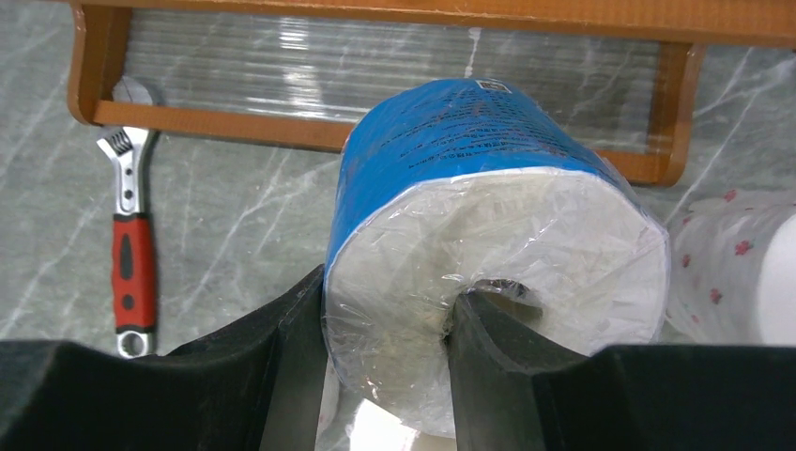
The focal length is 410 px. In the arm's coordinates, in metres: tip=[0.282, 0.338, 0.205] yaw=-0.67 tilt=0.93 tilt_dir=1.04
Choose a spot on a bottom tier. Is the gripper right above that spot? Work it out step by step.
Bottom tier: at (253, 75)
Where the gripper would land: (389, 274)
Offset right in the image ~ -0.166 m
Offset up in the image ~ 0.161 m
Image right, in the arm's axes = (cos(yaw), sin(yaw)) = (cos(-0.67), sin(-0.67)) = (0.784, -0.621)
Image up, in the arm's axes = (-sin(yaw), cos(yaw)) = (0.621, 0.784)
Move = offset right * image right + offset up * image up = -0.166 * (0.784, -0.621) + 0.161 * (0.621, 0.784) = (-0.030, 0.229) m
Target = tip + move = (0.282, 0.338) + (-0.030, 0.229) = (0.252, 0.567) m
Distance to move = sqrt((-0.030)**2 + 0.229**2) = 0.231 m
Lined up (within 0.02 m)? 0.231 >= 0.02, so no
